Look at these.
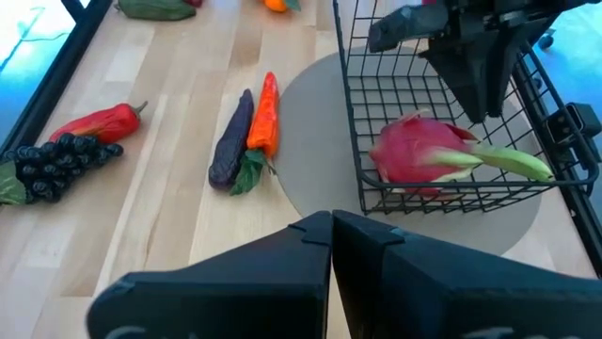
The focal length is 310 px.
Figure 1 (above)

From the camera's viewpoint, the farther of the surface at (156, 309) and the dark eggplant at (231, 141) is the dark eggplant at (231, 141).
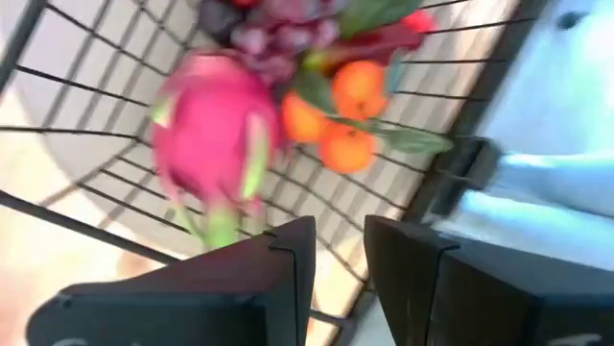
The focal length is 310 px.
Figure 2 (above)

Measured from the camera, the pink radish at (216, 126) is 0.17 metres away.
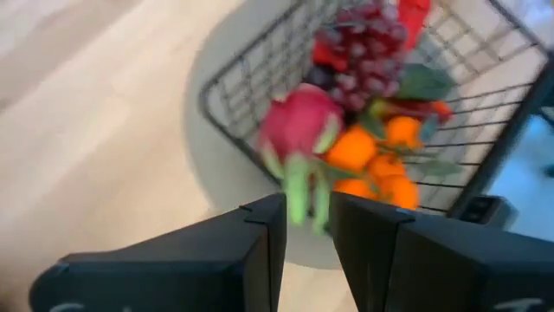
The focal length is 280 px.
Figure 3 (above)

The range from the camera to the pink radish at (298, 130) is 0.25 metres.
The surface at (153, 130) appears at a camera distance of 0.32 metres.
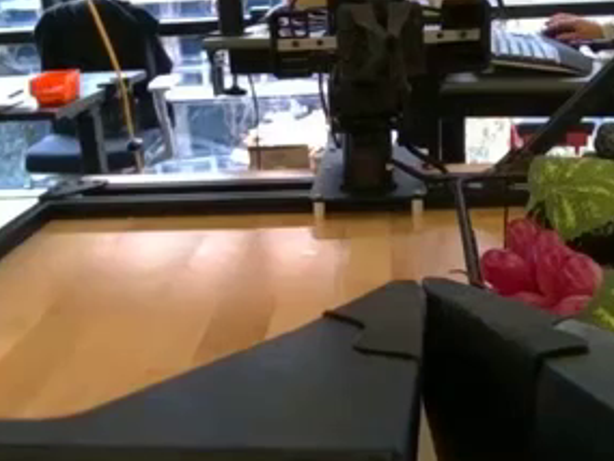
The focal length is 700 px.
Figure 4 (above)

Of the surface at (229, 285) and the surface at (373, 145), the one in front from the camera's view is the surface at (229, 285).
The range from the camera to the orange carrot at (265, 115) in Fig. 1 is 0.40 metres.
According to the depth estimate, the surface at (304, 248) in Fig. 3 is 0.33 metres from the camera.
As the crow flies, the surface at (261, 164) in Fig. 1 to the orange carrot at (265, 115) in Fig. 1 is 0.07 metres.
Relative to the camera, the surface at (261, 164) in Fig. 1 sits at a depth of 0.39 metres.
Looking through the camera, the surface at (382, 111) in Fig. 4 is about 0.71 metres away.
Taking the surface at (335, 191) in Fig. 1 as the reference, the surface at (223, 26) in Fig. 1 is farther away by 0.14 metres.
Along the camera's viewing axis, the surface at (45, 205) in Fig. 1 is 0.37 metres out.
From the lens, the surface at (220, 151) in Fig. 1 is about 0.38 metres away.
